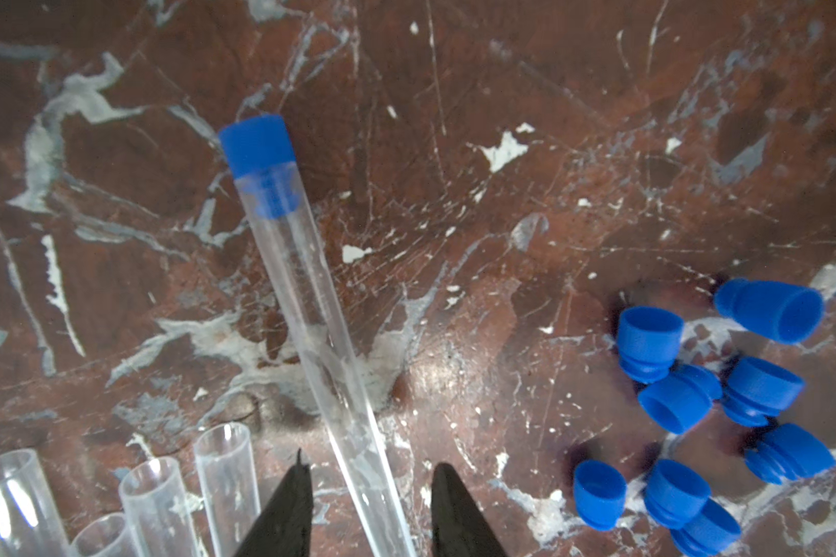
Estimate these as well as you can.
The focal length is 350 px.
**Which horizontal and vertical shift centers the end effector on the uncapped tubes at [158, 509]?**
Left 69 mm, then down 22 mm

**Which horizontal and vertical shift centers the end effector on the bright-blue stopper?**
Left 25 mm, then up 81 mm

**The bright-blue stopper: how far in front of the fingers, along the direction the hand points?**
20 mm

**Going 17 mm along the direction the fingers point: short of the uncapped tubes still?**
No

